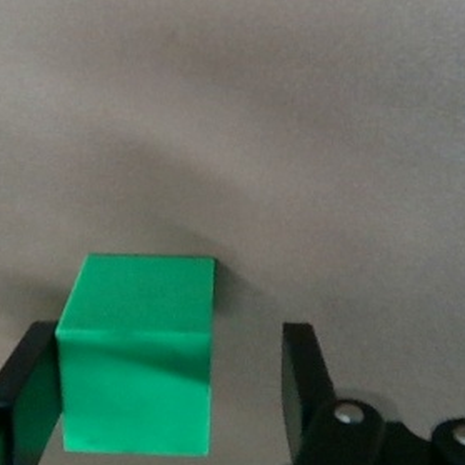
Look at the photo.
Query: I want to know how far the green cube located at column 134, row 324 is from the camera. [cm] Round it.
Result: It's roughly 15 centimetres from the lens.
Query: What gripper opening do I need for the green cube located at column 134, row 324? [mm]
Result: It measures about 34 millimetres.
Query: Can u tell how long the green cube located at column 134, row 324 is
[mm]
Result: It comes to about 48 millimetres.
